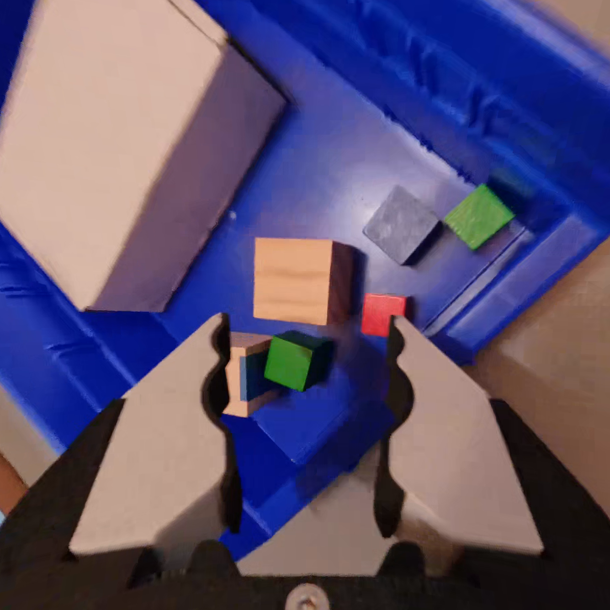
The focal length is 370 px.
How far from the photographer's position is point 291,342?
0.635ft

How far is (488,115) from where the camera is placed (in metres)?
0.119

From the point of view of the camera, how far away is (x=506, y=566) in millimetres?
52

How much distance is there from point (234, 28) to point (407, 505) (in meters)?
0.254

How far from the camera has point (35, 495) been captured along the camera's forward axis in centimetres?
6.5

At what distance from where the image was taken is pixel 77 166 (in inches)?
8.07

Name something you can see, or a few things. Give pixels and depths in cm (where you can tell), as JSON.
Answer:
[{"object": "big wooden cube", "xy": [294, 280], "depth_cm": 17.7}, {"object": "red cube", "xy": [380, 311]}, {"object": "shut white mailer box", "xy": [109, 131], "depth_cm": 19.5}, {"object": "grey cube", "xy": [401, 223], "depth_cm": 17.0}, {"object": "blue bin", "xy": [370, 60], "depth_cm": 15.5}, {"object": "smaller wooden cube", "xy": [240, 373], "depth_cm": 19.1}]

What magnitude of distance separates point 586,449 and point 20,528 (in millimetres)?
216

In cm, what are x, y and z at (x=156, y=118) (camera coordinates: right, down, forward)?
(-6.7, -8.1, 18.3)

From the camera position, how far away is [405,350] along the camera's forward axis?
0.362 feet

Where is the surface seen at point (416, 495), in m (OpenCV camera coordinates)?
(0.021, 0.037, 0.064)

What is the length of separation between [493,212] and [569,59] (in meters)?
0.080

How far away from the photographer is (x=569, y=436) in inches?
6.64

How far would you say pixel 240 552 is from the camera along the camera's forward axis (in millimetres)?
164

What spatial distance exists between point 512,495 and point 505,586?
0.018 metres
